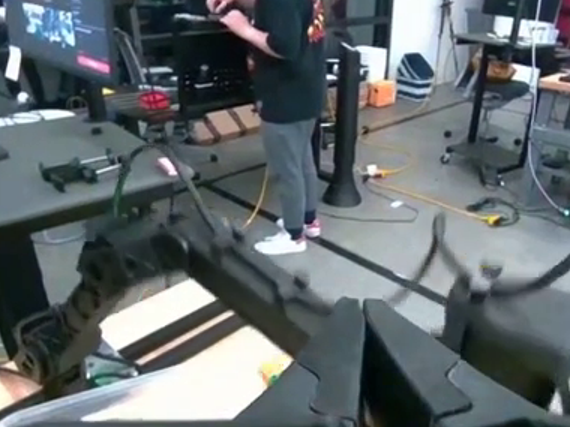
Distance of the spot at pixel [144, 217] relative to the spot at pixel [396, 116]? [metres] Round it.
roughly 4.88 m
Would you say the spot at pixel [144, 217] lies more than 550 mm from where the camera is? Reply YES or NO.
NO
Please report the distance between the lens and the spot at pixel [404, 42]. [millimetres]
Roughly 5722 mm from the viewpoint.
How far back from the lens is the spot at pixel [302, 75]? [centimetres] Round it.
It's about 219 cm away.
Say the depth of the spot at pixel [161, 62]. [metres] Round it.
Its depth is about 3.99 m.
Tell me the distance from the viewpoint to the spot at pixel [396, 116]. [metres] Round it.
Estimated at 5.04 m.
